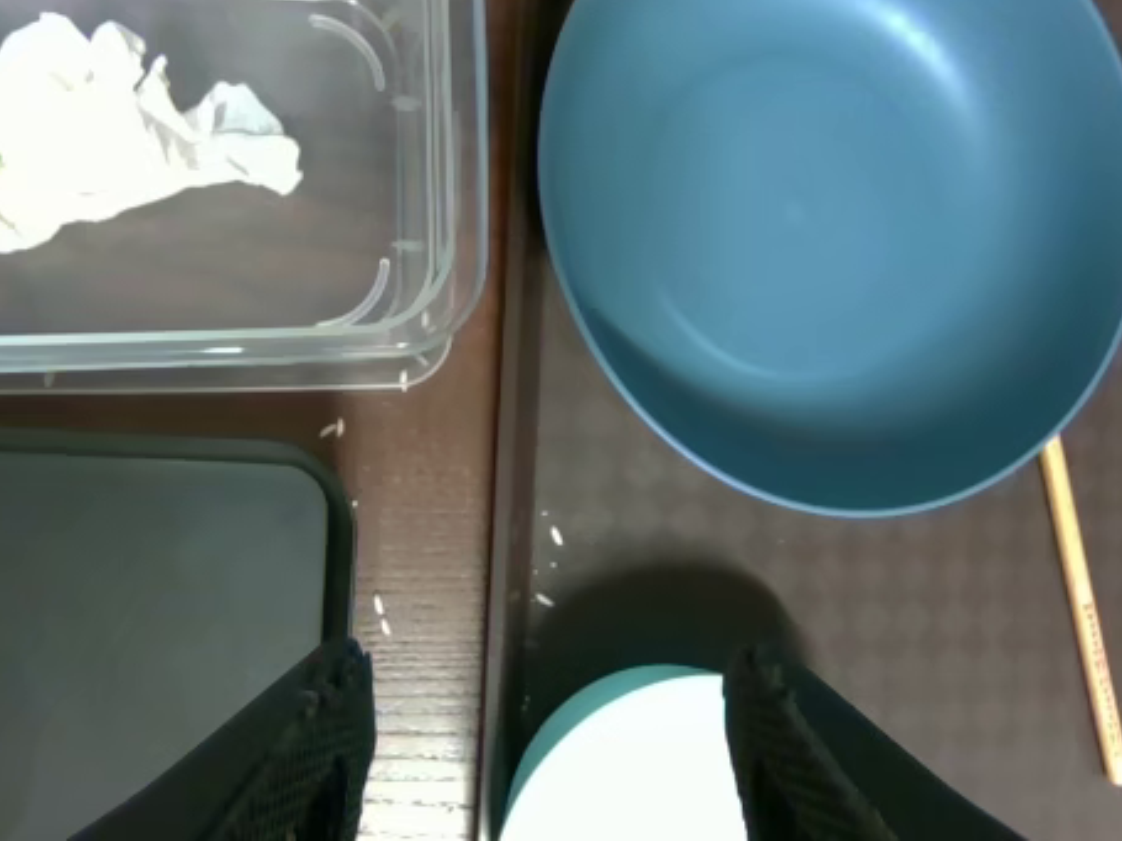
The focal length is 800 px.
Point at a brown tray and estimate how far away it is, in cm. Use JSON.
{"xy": [916, 603], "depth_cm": 29.6}
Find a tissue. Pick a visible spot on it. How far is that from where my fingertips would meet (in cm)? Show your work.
Where the fingertips would meet: at (538, 682), depth ≈ 9.5 cm
Tissue: at (60, 102), depth ≈ 20.6 cm
Forward = object depth - fingertip depth = 20.6 - 9.5 = 11.1 cm
Right of the fingertips ≈ -12.5 cm
Down from the fingertips ≈ -11.1 cm
Distance = sqrt(forward^2 + right^2 + down^2) = sqrt(11.1^2 + (-12.5)^2 + (-11.1)^2) = 20.1 cm
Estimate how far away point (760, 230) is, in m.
0.284
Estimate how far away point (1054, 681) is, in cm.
30.8
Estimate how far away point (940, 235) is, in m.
0.295
